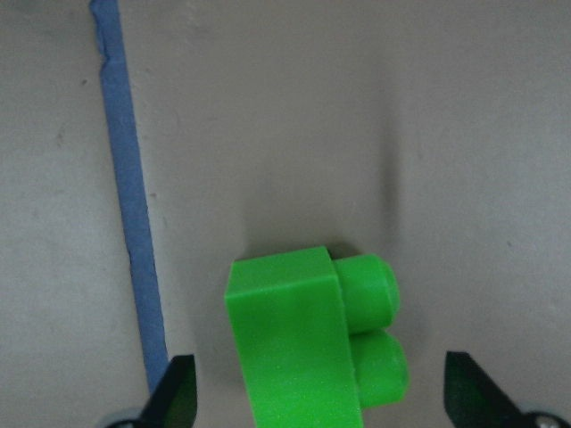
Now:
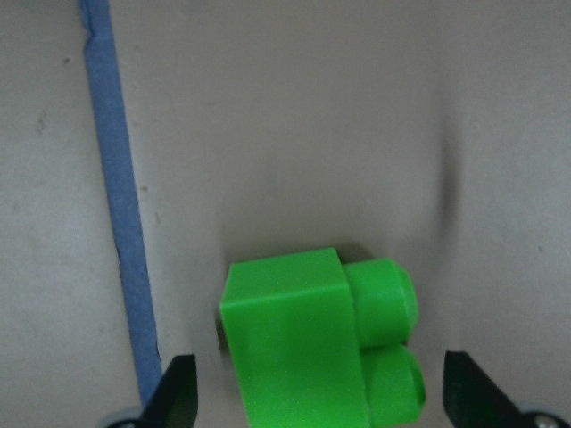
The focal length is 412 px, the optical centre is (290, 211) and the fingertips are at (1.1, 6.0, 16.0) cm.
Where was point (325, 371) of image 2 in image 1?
[318, 355]
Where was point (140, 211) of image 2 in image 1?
[149, 216]
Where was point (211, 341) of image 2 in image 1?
[215, 333]
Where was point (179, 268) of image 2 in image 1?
[185, 267]
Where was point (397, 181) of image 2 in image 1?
[378, 185]
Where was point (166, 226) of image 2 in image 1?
[173, 228]
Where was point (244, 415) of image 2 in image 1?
[247, 399]
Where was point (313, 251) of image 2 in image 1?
[306, 249]
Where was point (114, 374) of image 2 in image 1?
[124, 367]
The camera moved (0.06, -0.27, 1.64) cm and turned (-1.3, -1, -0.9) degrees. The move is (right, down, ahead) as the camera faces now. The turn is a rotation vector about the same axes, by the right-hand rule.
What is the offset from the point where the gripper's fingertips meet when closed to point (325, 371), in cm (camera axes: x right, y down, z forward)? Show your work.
In image 1: (318, 355)
Lens distortion: small
With the camera's turn undone = (318, 355) rotated by (1.3, 1, 0.9) degrees = (323, 345)
Disparity in y = 345 - 371 = -26 px
Pixels from centre = 345 - 211 = 134 px
Depth = (focal length · move down - pixels from centre · move ahead) / disparity = (412 · (-0.27) - 134 · 1.64) / (-26) = (-111.24 - 219.76) / (-26) = -331 / (-26) = 12.7 cm
Right of the camera = (x - centre x) · depth / focal length = (325 - 290) · 12.7 / 412 = 1.1 cm
Down from the camera = (y - centre y) · depth / focal length = (371 - 211) · 12.7 / 412 = 4.9 cm
Offset = (right, down, depth) - fingertips = (1.1, 4.9, 12.7) - (1.1, 6.0, 16.0) = (0.0, -1.1, -3.3) cm
Between the fingers? maybe
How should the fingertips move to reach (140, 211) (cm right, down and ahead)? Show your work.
In image 1: (149, 216)
Lens distortion: small
With the camera's turn undone = (149, 216) rotated by (1.3, 1, 0.9) degrees = (157, 205)
Disparity in x = 157 - 140 = 17 px
Pixels from centre = 157 - 290 = -133 px
Depth = (focal length · move right - pixels from centre · move ahead) / disparity = (412 · 0.06 - (-133) · 1.64) / 17 = (24.72 - (-218.12)) / 17 = 242.84 / 17 = 14.3 cm
Right of the camera = (x - centre x) · depth / focal length = (140 - 290) · 14.3 / 412 = -5.2 cm
Down from the camera = (y - centre y) · depth / focal length = (211 - 211) · 14.3 / 412 = 0.0 cm
Offset = (right, down, depth) - fingertips = (-5.2, 0.0, 14.3) - (1.1, 6.0, 16.0) = (-6.3, -6.0, -1.7) cm
Between the fingers? no
